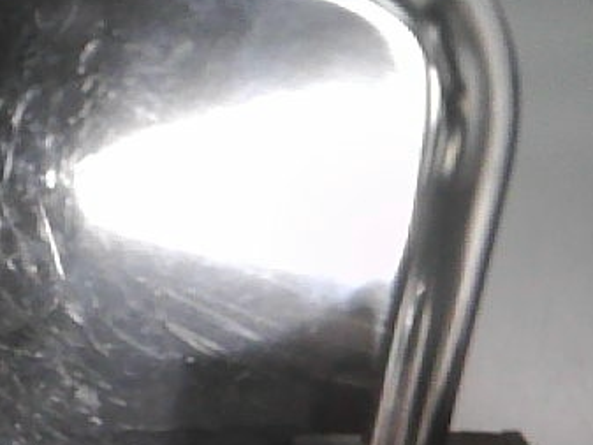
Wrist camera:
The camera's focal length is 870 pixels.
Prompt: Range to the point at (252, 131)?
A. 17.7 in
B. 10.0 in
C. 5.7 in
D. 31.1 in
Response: C. 5.7 in

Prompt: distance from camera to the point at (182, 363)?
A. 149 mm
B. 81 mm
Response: A. 149 mm

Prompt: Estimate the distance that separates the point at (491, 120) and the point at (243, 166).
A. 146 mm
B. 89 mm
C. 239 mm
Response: B. 89 mm

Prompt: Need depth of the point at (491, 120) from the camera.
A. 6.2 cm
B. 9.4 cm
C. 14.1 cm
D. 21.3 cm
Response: D. 21.3 cm

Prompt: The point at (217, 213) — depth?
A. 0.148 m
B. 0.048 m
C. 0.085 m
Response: A. 0.148 m

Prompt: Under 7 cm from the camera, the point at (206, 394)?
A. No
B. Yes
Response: A. No

